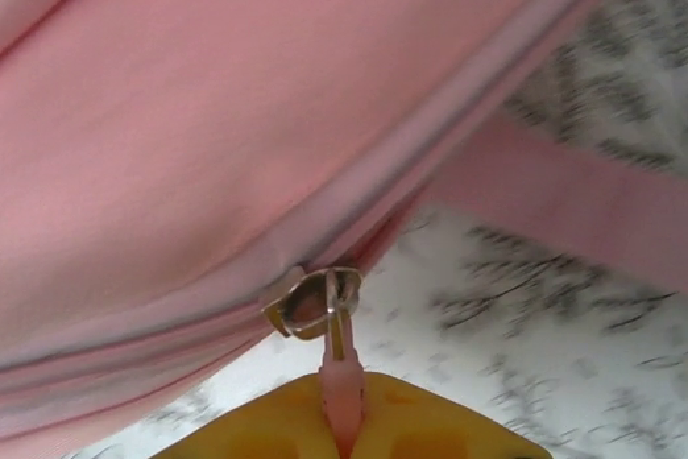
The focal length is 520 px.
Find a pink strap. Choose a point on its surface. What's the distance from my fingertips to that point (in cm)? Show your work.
Where the fingertips would meet: at (345, 401), depth ~ 9.3 cm
Pink strap: at (682, 238), depth ~ 12.9 cm
Forward = object depth - fingertip depth = 12.9 - 9.3 = 3.6 cm
Right of the fingertips ~ 8.6 cm
Down from the fingertips ~ -2.7 cm
Distance = sqrt(forward**2 + right**2 + down**2) = sqrt(3.6**2 + 8.6**2 + (-2.7)**2) = 9.7 cm
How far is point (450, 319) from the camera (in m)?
0.138
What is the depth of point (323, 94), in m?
0.122
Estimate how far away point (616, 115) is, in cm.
13.1
